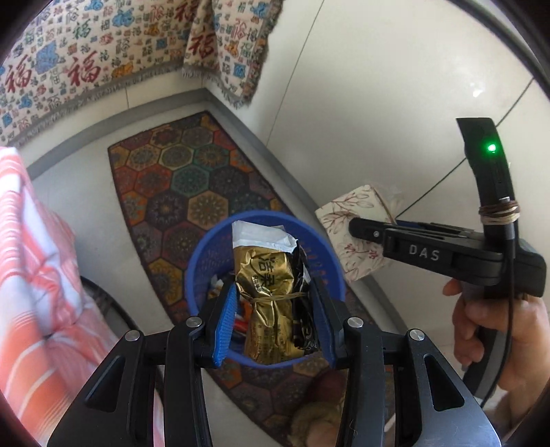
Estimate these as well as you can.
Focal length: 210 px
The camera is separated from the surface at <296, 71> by 40.3 centimetres.
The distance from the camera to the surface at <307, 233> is 36.0 centimetres.
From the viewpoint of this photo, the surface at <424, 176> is 30.8 centimetres away.
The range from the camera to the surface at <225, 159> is 70.0 centimetres.
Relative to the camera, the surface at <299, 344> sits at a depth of 9.6 centimetres.
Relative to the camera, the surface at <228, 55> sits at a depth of 45.6 centimetres.
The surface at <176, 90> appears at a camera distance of 66.2 centimetres.
